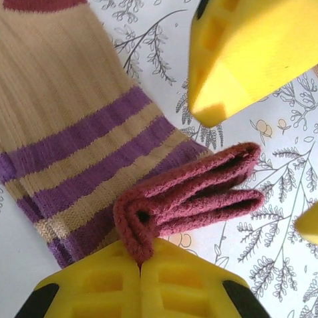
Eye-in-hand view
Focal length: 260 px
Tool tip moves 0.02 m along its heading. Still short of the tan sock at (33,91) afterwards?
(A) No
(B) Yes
B
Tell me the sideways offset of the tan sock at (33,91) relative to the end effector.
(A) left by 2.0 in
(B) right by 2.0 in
A
